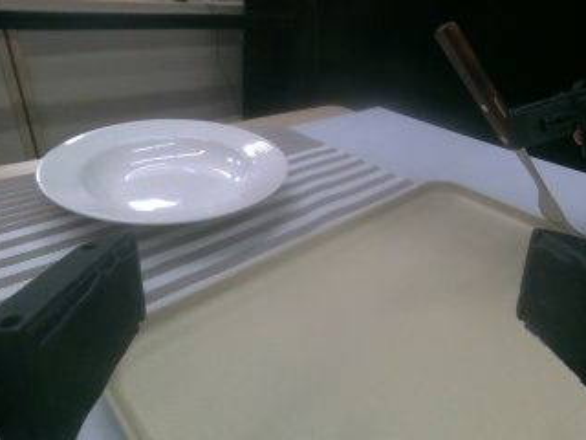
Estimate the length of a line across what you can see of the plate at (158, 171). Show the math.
Actual size ≈ 20.5 cm
Edges: (37, 172), (286, 172)
Size in the image = 286 − 37 = 249 px
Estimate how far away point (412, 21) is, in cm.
103.6
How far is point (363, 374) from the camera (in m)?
0.220
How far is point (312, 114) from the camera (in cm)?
68.4
